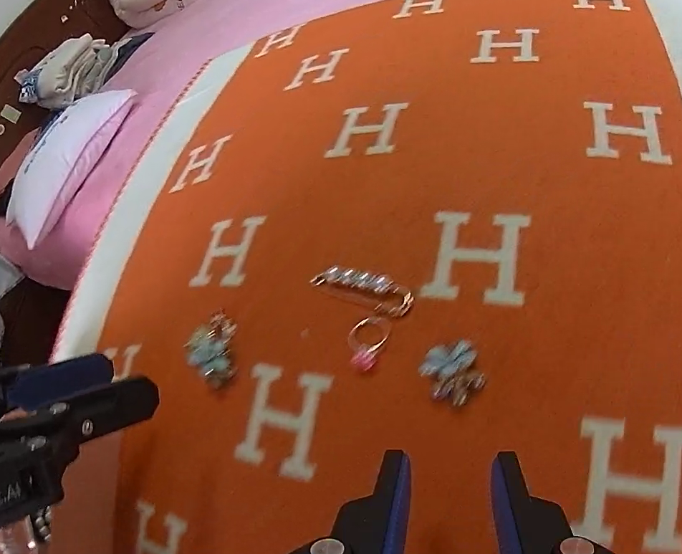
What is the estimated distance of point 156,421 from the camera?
20.4 cm

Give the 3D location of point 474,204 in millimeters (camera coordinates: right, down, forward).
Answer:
(57, -33, 185)

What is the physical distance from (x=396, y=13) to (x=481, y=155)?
194 millimetres

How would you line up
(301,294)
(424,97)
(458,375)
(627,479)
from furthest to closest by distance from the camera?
(424,97) → (301,294) → (458,375) → (627,479)

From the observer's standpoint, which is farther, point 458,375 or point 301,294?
point 301,294

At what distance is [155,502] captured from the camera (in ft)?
0.597

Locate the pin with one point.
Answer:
(364, 290)

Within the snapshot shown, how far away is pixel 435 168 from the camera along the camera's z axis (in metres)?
0.203

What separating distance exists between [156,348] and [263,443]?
3.78 inches

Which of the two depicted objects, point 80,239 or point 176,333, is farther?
point 80,239

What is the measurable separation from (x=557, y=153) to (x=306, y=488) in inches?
7.19

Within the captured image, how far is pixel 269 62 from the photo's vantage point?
34.2cm

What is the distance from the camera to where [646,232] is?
0.480ft

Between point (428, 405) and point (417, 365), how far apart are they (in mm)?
16

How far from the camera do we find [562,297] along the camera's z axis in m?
0.149

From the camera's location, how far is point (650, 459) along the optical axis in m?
0.109

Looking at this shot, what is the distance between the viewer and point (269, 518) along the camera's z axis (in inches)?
6.06

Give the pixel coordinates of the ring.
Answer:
(369,342)

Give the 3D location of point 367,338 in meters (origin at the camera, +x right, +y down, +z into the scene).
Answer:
(0.011, 0.024, 0.174)
